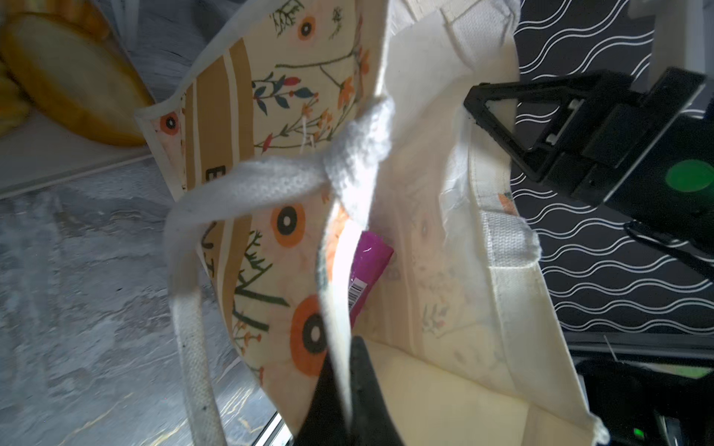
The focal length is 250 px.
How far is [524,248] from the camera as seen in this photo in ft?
0.626

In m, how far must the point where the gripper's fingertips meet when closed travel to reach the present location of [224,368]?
0.325

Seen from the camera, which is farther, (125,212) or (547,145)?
(125,212)

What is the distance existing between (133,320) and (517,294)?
38.8 centimetres

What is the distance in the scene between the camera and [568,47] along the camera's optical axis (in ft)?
1.208

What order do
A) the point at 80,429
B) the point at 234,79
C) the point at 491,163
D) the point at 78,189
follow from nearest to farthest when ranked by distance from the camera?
the point at 234,79 < the point at 491,163 < the point at 80,429 < the point at 78,189

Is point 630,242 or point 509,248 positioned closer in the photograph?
point 509,248

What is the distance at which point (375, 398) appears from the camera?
64 mm

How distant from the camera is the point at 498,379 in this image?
0.641 feet

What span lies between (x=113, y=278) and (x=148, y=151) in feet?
0.500

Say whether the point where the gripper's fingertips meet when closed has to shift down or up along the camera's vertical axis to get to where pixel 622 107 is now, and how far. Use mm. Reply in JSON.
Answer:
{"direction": "up", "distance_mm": 99}

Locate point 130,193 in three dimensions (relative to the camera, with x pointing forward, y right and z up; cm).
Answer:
(30.9, -27.3, 1.8)

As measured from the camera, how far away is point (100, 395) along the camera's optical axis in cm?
25.2

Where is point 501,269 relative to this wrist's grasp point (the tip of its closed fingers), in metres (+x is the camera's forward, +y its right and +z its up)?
(0.101, 0.118, 0.007)

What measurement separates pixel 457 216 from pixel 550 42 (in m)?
0.358

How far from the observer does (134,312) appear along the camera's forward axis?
285 millimetres

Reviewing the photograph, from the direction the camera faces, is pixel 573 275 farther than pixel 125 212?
Yes

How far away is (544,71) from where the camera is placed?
15.46 inches

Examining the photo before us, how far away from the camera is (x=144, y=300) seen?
0.962 ft

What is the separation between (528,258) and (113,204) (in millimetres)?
431

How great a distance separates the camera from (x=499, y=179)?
0.209m

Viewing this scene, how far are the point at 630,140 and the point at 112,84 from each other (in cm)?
44.0

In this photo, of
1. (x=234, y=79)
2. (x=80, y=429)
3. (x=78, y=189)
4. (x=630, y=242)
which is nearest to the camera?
(x=234, y=79)

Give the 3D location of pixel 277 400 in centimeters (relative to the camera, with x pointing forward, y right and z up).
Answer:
(10.4, -3.1, -7.5)

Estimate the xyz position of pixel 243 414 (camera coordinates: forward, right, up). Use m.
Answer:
(0.332, -0.143, -0.256)

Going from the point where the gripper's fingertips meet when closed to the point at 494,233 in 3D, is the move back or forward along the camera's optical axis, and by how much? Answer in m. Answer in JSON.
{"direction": "forward", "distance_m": 0.106}

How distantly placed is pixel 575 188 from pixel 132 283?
0.417 m
